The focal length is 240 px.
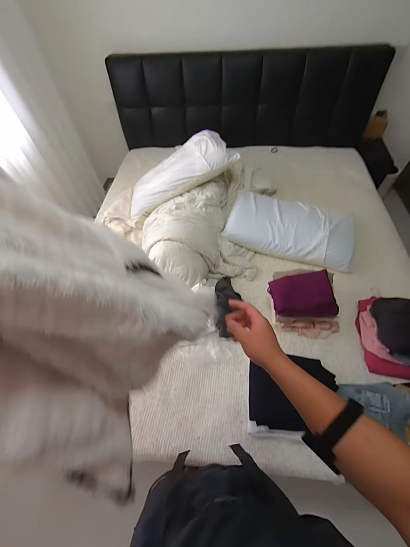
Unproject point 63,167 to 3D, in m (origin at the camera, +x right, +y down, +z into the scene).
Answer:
(-0.997, -0.743, 1.697)

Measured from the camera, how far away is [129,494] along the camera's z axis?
1.214ft

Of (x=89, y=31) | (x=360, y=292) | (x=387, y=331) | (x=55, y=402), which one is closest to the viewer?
(x=55, y=402)

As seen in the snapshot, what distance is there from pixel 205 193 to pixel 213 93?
33.81 inches

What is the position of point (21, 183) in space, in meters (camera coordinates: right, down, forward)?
(-1.065, -0.520, 1.393)

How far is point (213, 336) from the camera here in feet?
3.356

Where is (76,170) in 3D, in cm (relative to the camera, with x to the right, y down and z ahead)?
(-96.7, -77.7, 181.4)

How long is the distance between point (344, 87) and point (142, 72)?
1343mm

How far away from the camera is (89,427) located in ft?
1.033

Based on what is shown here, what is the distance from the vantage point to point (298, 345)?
1022 mm

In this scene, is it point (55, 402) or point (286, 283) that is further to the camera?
point (286, 283)

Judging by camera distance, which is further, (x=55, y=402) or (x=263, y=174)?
(x=263, y=174)

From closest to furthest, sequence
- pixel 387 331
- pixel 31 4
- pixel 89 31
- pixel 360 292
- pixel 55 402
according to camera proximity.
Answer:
1. pixel 55 402
2. pixel 387 331
3. pixel 360 292
4. pixel 31 4
5. pixel 89 31

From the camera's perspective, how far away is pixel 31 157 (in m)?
1.439

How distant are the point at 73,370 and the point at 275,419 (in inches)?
28.58

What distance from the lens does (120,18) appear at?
1.451 meters

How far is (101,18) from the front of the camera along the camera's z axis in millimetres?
1445

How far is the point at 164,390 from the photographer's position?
945mm

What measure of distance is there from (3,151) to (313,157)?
78.54 inches

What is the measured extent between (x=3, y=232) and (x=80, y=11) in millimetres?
1987

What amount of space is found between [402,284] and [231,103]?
5.129 ft

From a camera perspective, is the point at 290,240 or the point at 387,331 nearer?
the point at 387,331

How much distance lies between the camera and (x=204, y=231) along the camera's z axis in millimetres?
1200
